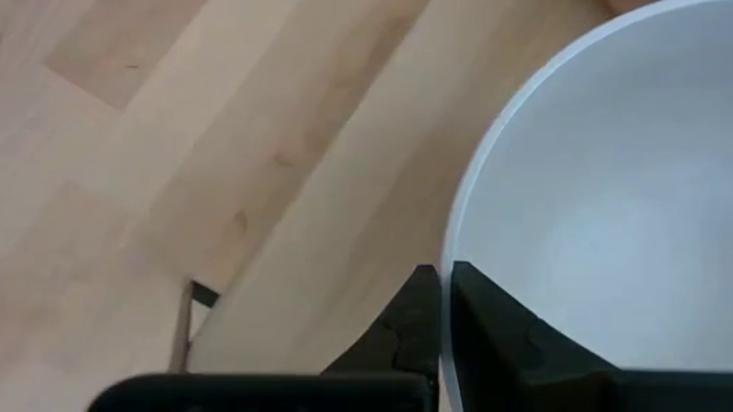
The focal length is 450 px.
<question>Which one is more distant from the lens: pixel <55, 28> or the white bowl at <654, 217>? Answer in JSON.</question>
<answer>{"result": "pixel <55, 28>"}</answer>
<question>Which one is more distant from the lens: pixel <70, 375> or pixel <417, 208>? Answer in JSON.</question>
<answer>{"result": "pixel <70, 375>"}</answer>
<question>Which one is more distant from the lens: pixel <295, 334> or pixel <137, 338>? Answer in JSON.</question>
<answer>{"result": "pixel <137, 338>"}</answer>
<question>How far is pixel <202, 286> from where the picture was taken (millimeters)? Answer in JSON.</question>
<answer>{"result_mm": 307}</answer>
